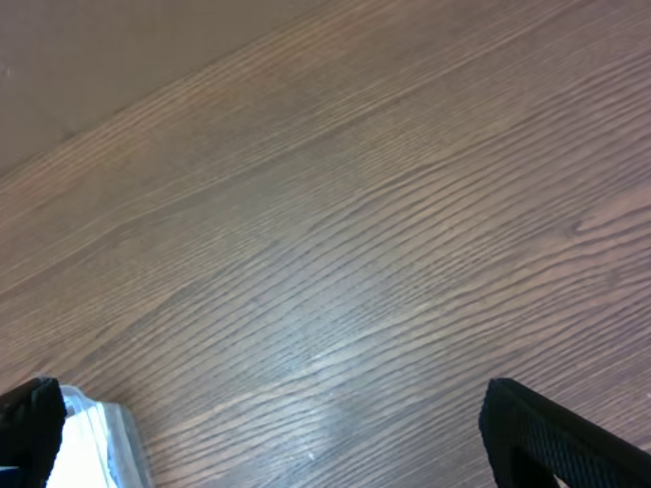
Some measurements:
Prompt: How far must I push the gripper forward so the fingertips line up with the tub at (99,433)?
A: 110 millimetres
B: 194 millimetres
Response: B

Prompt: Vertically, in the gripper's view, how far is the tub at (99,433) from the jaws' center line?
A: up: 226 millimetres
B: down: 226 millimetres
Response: B

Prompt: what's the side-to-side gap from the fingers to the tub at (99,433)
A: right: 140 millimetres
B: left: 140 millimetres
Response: B

